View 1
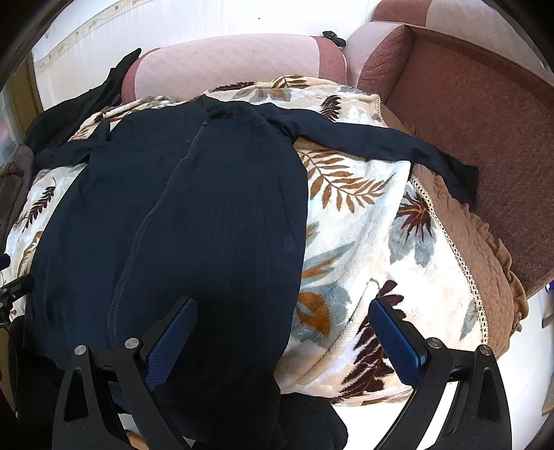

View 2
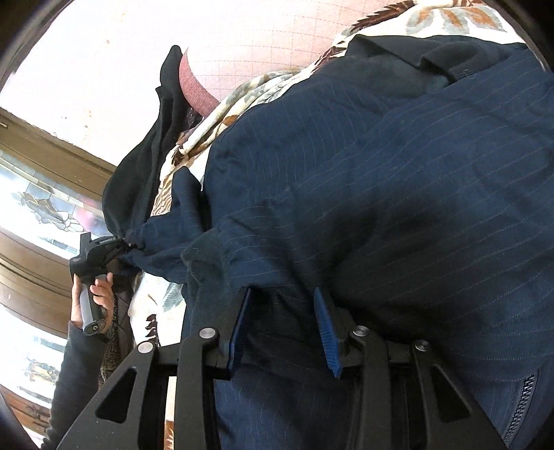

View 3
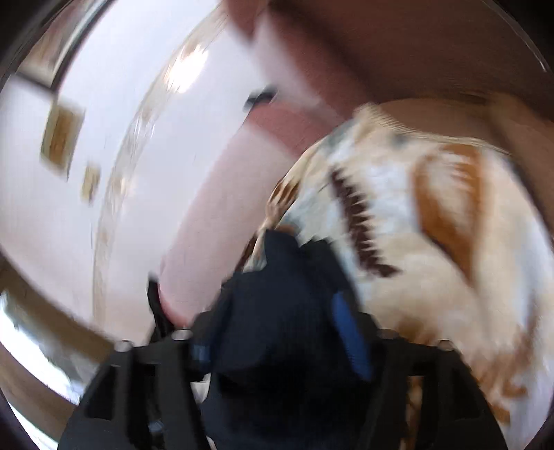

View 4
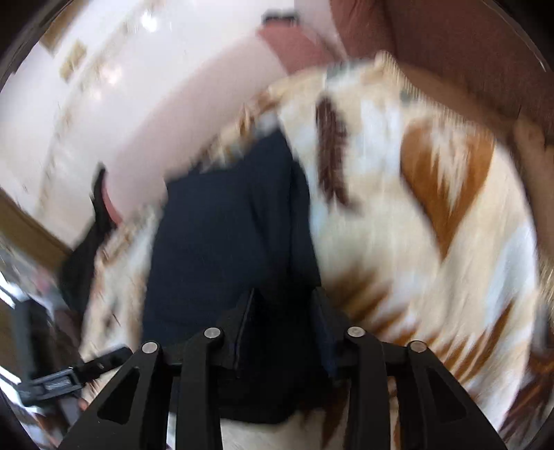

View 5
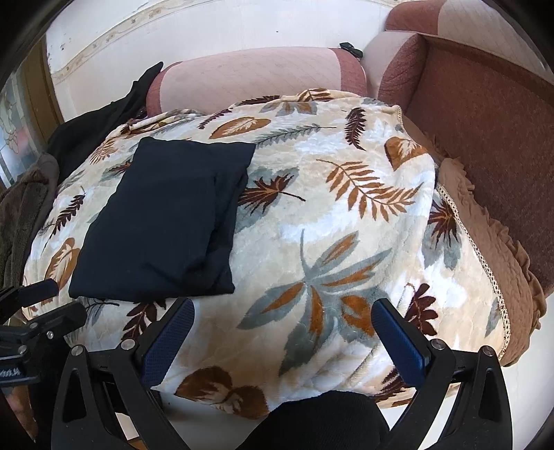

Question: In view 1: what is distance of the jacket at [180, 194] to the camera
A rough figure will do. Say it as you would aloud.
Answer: Two hundred five millimetres

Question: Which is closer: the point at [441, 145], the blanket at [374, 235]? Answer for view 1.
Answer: The blanket at [374, 235]

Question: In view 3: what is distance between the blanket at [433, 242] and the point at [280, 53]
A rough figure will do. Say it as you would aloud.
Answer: Four hundred sixty-seven millimetres

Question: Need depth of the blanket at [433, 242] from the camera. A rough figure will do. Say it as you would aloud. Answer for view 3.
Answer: One hundred forty-three millimetres

